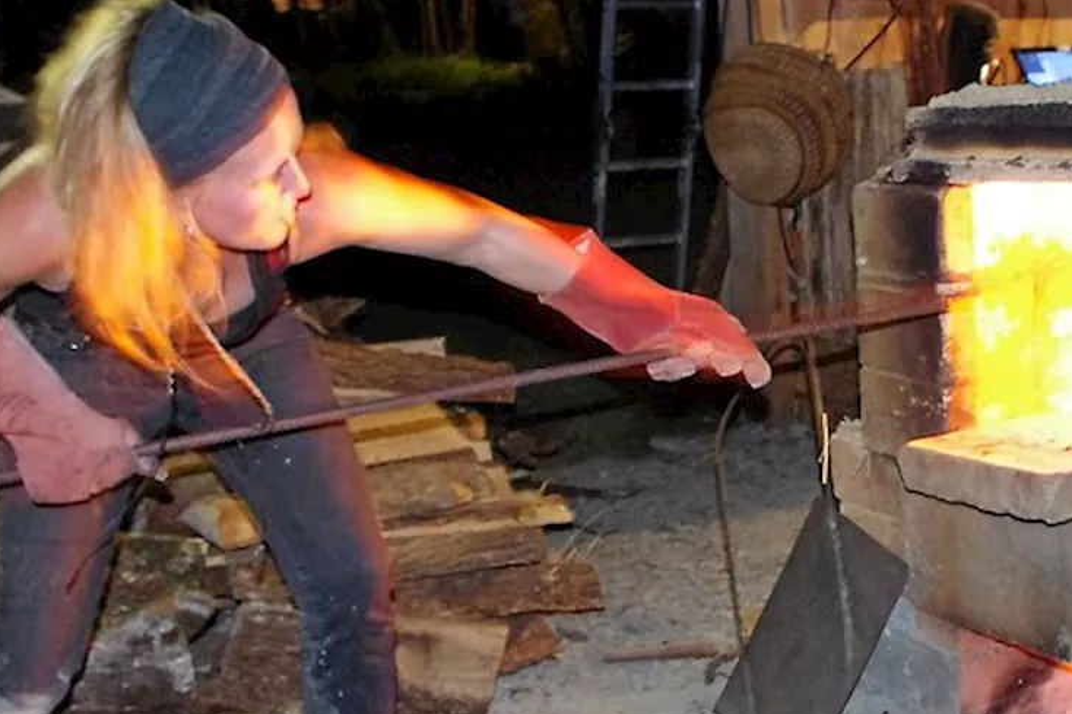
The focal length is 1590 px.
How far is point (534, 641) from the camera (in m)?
4.281
